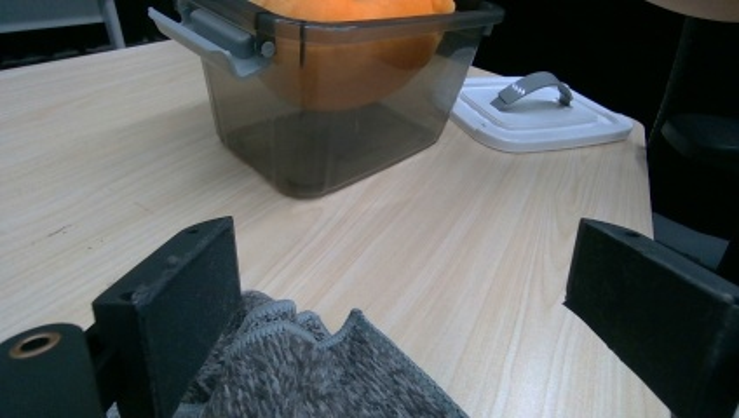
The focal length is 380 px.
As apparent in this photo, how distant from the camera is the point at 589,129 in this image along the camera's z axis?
439 millimetres

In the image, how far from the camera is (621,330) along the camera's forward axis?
0.223 feet

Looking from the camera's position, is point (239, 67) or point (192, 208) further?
point (192, 208)

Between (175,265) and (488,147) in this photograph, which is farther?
(488,147)

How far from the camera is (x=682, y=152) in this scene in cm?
38.6

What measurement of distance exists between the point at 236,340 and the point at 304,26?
153mm

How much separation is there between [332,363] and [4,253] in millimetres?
199

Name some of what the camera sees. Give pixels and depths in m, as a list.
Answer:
- cloth (323, 375): 0.155 m

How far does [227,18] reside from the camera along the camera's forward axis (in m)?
0.217

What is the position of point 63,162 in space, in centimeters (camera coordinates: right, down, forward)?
(-22.7, -3.5, 27.9)

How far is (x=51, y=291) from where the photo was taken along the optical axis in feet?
0.648

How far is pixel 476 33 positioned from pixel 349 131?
0.458 feet

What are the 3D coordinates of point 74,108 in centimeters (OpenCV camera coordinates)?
(-26.6, -9.1, 33.8)

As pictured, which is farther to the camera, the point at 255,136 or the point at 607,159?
the point at 607,159

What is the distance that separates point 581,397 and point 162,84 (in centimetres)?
45.0

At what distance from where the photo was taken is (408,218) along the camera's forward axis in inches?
11.34

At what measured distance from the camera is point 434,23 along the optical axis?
0.251 m

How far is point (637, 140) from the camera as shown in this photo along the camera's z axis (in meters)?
0.468
